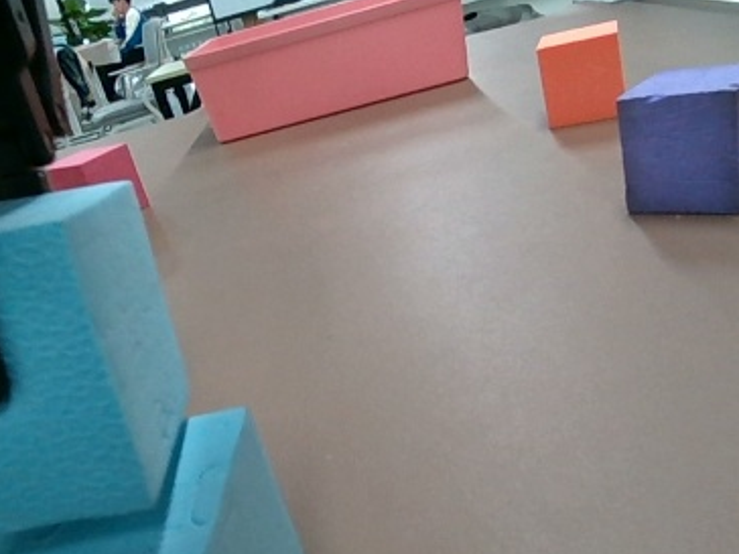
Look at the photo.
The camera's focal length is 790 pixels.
The camera is separated from the spot at pixel (1, 264) by 13.7cm.
When the spot at pixel (593, 303) and the spot at pixel (17, 447) are compared by camera distance, the farther is the spot at pixel (593, 303).
Between the spot at pixel (25, 293) and the spot at pixel (494, 459), the object deeper in the scene is the spot at pixel (494, 459).
The distance of the spot at pixel (1, 264) from the spot at pixel (25, 293) is about 0.6cm.
